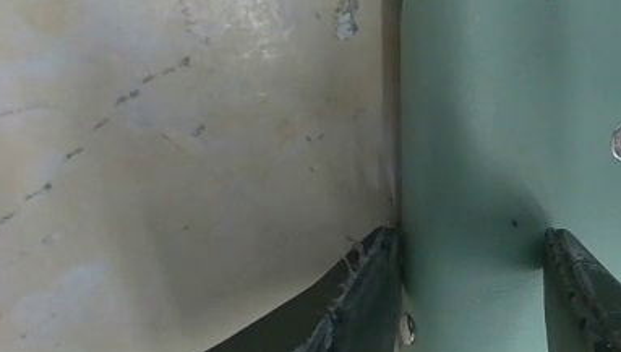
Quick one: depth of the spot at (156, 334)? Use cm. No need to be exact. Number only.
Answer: 14
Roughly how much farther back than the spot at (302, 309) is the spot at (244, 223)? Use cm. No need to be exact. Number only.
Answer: 3
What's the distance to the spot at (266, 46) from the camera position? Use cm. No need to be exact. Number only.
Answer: 13
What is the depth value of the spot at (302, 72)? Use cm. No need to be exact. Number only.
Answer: 14
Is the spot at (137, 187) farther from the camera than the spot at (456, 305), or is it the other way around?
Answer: spot at (456, 305)
